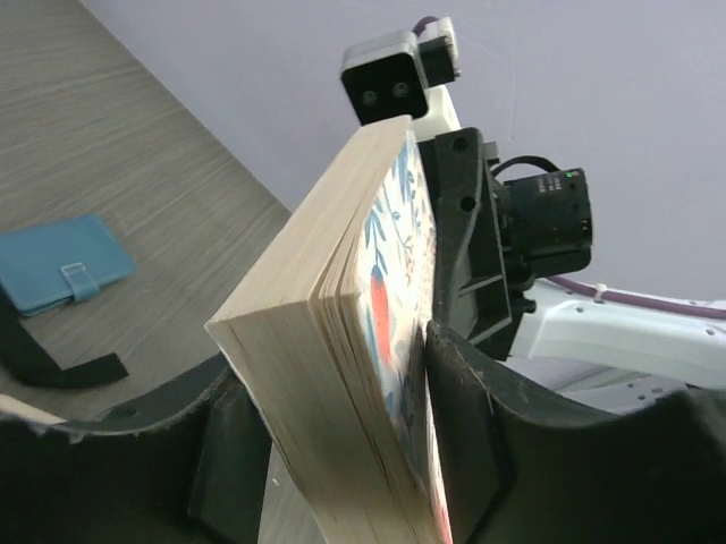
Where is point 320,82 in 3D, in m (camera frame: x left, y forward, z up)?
(0.060, 0.611, 0.265)

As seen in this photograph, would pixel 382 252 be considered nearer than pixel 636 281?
Yes

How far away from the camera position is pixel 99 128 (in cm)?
51.3

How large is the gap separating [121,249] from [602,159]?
58.4 cm

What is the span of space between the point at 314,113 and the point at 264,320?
1.979 feet

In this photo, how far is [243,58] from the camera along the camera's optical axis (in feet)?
2.034

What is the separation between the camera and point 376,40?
0.243 m

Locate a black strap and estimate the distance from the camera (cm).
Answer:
(51, 362), 35.3 cm

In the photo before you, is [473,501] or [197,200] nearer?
[473,501]

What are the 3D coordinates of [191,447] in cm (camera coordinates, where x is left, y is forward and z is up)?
(2.5, 6.4, -2.5)

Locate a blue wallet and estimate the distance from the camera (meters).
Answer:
(57, 265), 0.380 meters

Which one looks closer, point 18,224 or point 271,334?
point 271,334

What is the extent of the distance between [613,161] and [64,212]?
64.3cm

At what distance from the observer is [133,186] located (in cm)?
50.4

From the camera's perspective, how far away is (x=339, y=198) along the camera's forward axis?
0.127 m

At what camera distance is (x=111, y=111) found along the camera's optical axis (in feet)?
1.767

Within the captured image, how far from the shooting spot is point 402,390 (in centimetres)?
10.6

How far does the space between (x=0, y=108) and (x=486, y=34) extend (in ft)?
1.754

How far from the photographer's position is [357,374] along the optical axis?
3.51 inches
